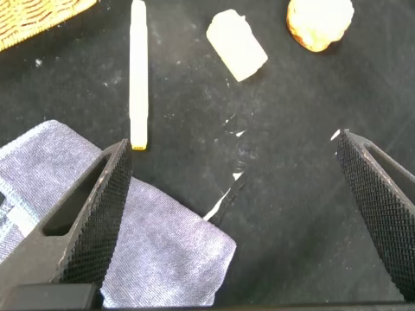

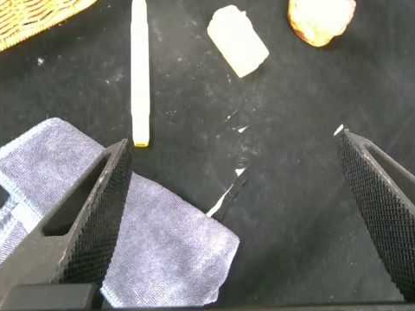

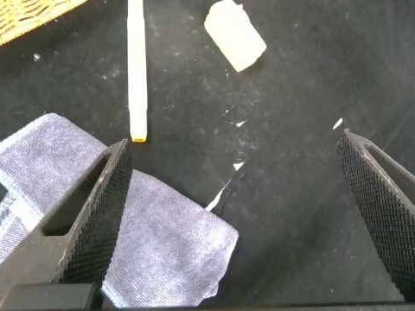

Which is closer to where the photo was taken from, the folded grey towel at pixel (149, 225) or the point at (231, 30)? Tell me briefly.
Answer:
the folded grey towel at pixel (149, 225)
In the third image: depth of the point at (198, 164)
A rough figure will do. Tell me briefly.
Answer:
About 10 inches from the camera.
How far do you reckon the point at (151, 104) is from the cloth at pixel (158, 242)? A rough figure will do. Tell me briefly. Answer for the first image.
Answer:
Looks like 5 inches.
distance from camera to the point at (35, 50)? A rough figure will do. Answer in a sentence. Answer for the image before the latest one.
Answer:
The point at (35, 50) sits about 10 inches away.
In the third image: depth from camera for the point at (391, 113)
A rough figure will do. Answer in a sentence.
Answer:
Its depth is about 14 inches.
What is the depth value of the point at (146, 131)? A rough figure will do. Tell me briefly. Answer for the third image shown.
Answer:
Roughly 10 inches from the viewpoint.
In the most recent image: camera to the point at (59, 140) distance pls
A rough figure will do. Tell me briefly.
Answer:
Approximately 8 inches.
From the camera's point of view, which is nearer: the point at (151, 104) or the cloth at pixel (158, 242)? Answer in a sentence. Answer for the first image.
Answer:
That would be the cloth at pixel (158, 242).
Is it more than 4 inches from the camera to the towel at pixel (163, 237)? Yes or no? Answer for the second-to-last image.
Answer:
yes
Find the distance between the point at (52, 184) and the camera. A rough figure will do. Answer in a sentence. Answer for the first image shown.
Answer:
The camera is 8 inches from the point at (52, 184).
